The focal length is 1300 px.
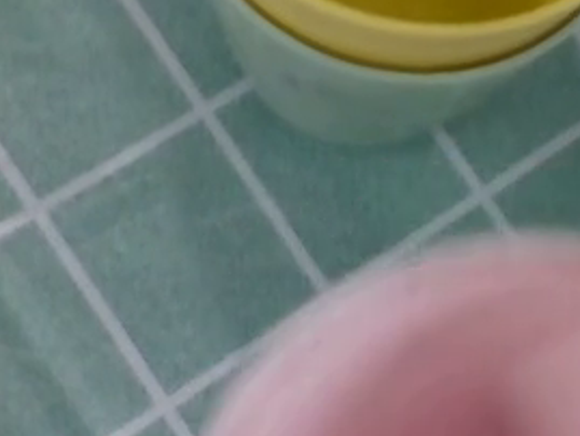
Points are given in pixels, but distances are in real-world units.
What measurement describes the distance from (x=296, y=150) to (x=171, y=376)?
55mm

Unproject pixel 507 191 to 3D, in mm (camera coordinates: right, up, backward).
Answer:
(47, 6, -281)

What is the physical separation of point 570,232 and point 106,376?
0.104m

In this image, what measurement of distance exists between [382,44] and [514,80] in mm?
97

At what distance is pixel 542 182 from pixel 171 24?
0.088 m

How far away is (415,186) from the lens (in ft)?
0.928

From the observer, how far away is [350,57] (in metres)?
0.208

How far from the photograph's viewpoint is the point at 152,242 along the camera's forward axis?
0.924ft

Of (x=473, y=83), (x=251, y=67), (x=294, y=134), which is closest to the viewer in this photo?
(x=473, y=83)

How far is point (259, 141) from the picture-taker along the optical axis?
0.924 ft

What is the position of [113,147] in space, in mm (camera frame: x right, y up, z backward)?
(-37, 15, -281)

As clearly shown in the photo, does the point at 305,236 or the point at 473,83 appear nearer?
the point at 473,83

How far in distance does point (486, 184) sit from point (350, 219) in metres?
0.031

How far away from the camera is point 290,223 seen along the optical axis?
282mm

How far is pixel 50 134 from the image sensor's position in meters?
0.281

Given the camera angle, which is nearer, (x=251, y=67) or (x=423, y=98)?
(x=423, y=98)

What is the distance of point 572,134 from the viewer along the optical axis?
284 mm

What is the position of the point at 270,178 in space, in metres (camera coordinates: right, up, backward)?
(-0.004, 0.009, -0.282)

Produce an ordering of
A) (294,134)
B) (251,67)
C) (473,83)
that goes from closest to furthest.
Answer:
(473,83) → (251,67) → (294,134)

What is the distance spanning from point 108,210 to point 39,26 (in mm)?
41

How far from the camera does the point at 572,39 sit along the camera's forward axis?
11.33 inches

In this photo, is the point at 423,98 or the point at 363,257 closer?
the point at 423,98

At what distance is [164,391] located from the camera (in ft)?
0.912
